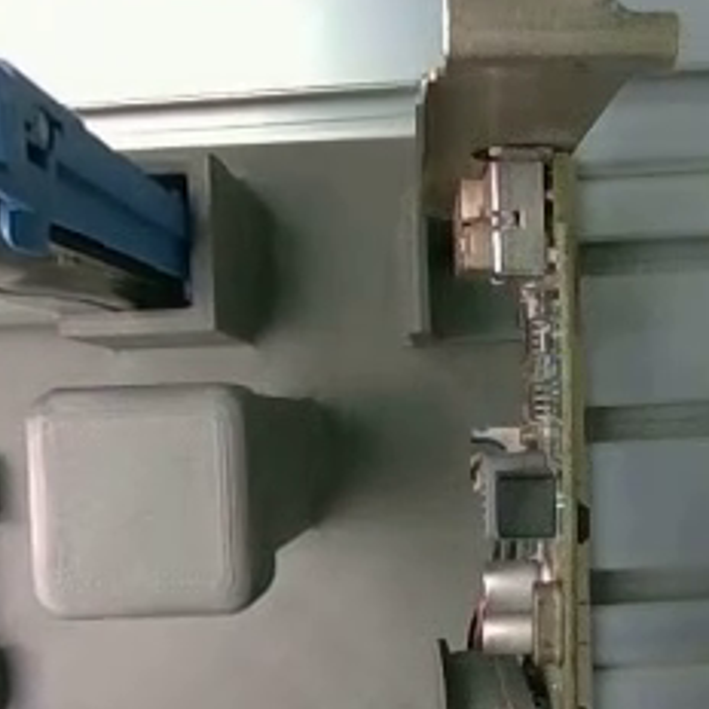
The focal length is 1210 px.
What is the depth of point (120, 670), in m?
0.291
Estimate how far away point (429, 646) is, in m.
0.290
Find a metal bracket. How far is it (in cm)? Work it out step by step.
Location: (545, 47)
Edges: (444, 58), (673, 58)
Apparent size = 673 - 444 = 229 px
Real size ≈ 2.3 cm
Distance from the camera = focal length · real size / apparent size = 1210 · 2.3 / 229 = 12.2 cm
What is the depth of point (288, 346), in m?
0.287
